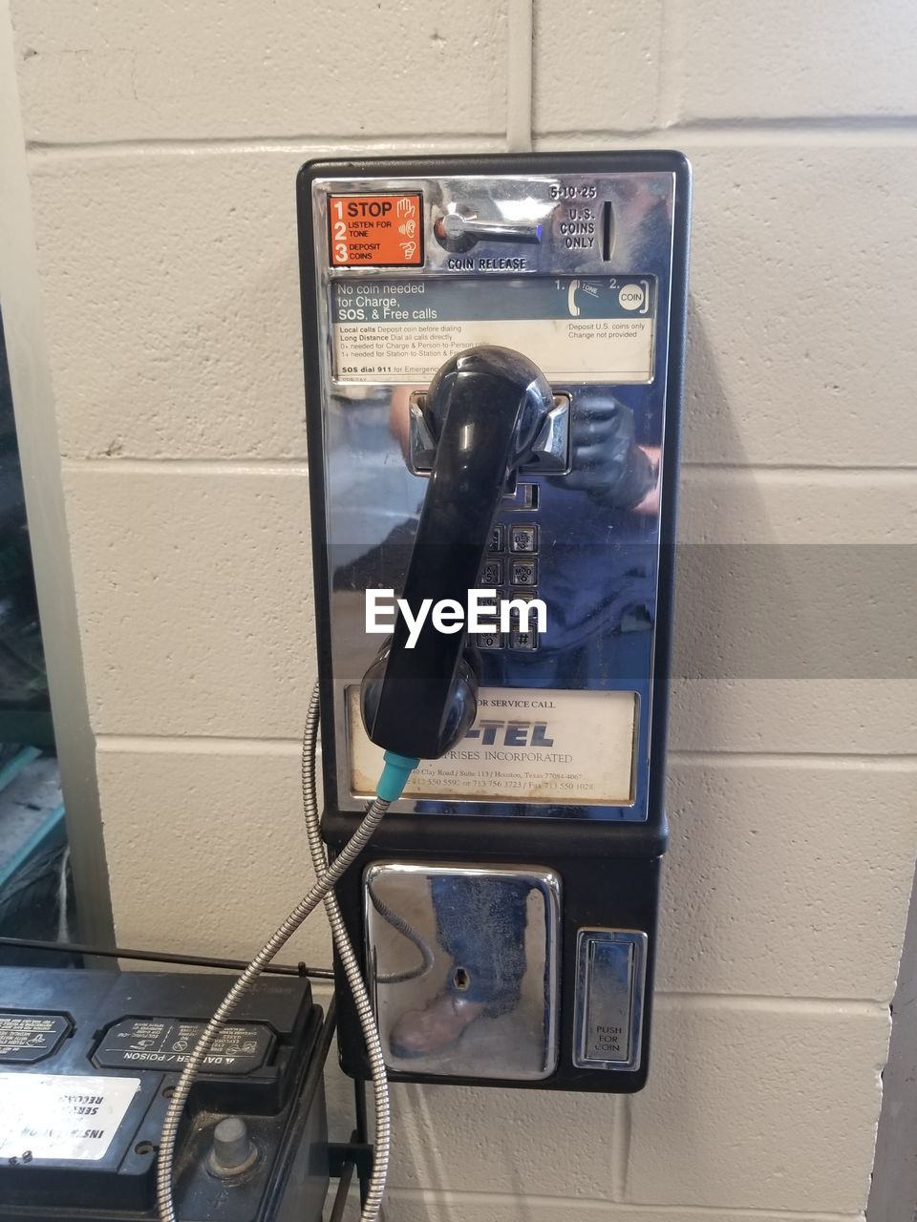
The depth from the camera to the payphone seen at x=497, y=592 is 799 millimeters.
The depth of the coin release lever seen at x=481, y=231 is 758 millimeters.
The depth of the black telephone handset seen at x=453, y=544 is 747 millimeters.
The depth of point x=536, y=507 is 789 millimeters.
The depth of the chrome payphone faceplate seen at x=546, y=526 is 792 millimeters.
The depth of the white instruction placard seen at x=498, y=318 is 772 millimeters.
